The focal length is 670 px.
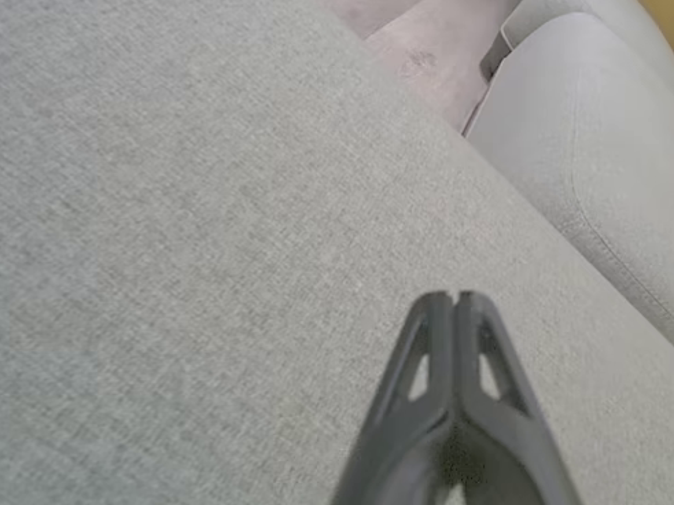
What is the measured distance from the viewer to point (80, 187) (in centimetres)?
18.2

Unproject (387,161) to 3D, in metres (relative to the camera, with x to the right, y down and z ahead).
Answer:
(0.022, -0.040, 0.296)

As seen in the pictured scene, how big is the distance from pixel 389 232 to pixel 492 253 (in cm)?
7.1

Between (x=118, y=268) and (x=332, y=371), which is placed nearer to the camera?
(x=118, y=268)

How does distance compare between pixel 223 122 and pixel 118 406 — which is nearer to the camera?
pixel 118 406

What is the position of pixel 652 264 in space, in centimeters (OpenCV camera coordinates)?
(30.1, 1.1, 60.5)

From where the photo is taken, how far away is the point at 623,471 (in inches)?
10.16

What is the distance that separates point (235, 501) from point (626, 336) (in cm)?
27.6

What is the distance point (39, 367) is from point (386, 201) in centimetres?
15.3

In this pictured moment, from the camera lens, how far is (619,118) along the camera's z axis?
850 millimetres

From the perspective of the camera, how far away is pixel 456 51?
1.748 meters

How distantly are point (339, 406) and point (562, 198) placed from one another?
1.621 ft

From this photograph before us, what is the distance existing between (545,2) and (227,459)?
1.746 metres

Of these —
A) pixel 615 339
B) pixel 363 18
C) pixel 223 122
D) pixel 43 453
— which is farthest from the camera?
pixel 363 18

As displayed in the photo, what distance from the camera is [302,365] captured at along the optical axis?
0.621 ft

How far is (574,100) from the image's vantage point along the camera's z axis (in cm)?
85.2

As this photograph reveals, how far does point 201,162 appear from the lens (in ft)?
0.708

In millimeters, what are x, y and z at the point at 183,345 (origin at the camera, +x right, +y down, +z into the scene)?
(-37, 23, 171)

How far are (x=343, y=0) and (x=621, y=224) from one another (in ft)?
3.250

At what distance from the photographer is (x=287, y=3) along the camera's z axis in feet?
1.152

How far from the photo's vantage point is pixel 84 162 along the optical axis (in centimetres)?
18.9

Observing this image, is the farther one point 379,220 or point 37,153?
point 379,220

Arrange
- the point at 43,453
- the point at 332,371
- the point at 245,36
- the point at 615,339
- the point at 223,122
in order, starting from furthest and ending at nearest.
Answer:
the point at 615,339 > the point at 245,36 > the point at 223,122 > the point at 332,371 > the point at 43,453
